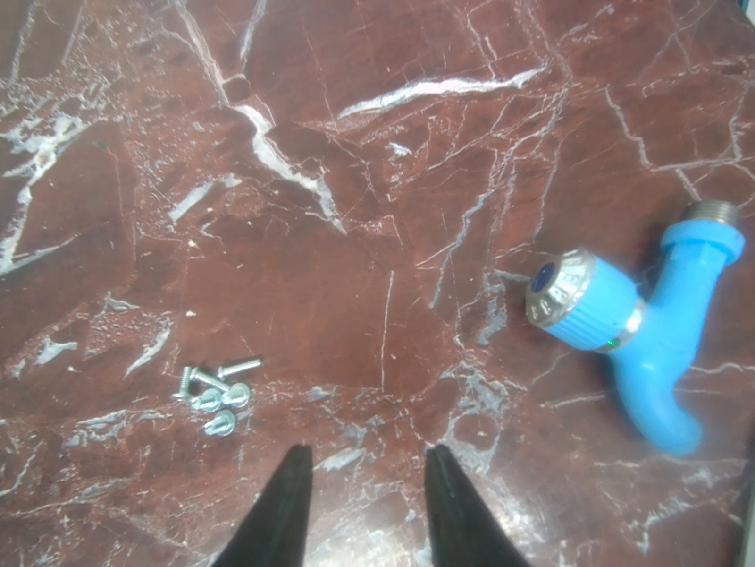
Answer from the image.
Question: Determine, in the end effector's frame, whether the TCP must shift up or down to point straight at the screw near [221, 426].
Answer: Down.

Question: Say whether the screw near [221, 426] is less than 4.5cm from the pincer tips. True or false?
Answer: False.

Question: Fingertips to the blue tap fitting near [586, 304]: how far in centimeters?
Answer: approx 10.5cm

